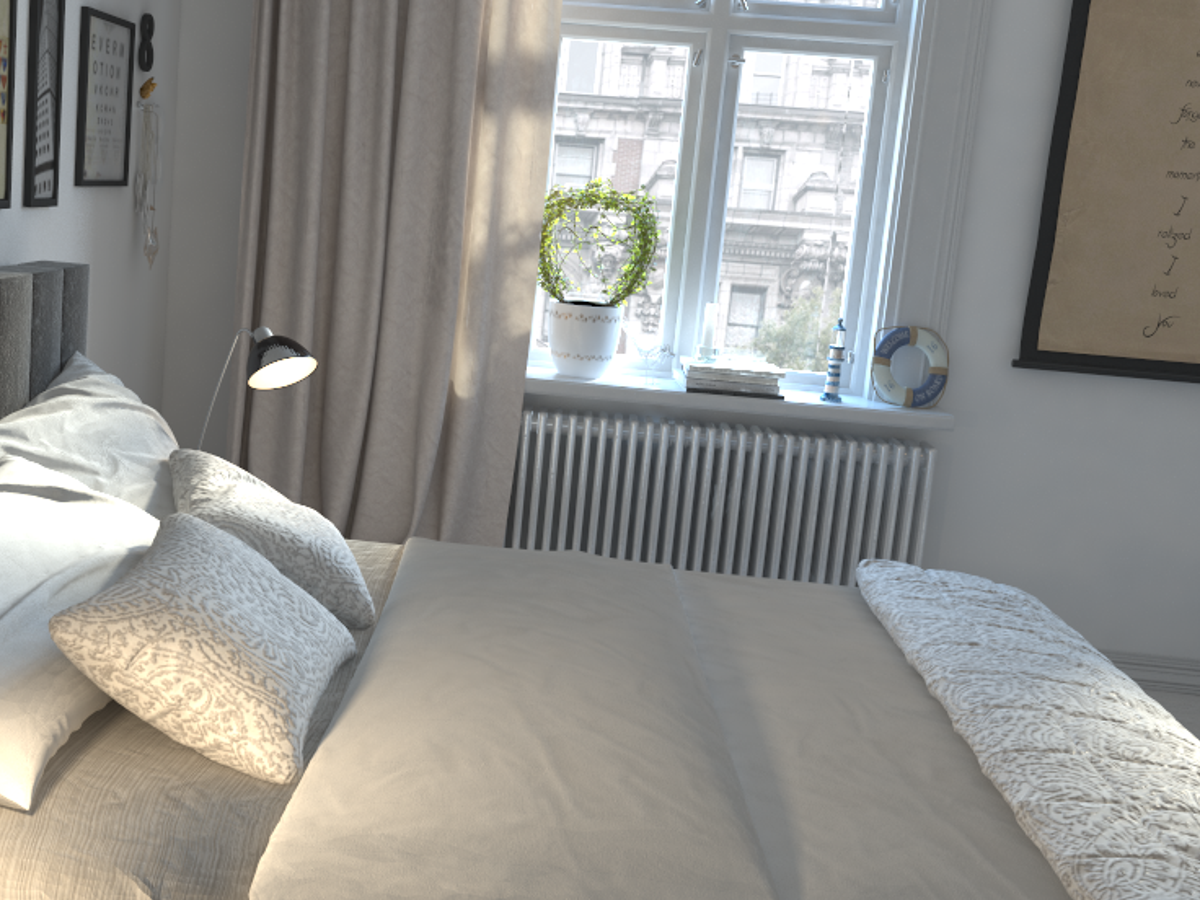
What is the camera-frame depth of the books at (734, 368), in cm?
411.2
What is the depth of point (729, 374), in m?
4.105
